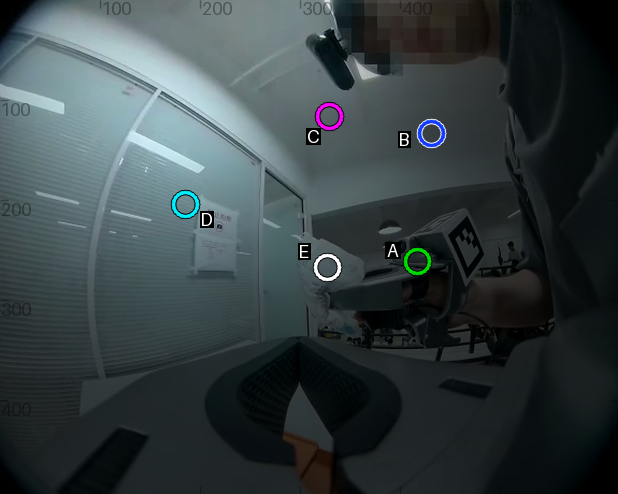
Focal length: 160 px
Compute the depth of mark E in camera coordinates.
~15.5 centimetres
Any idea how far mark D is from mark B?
~308.0 centimetres
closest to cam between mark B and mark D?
mark D
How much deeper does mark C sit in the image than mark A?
~195.9 centimetres
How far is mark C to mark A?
~283.5 centimetres
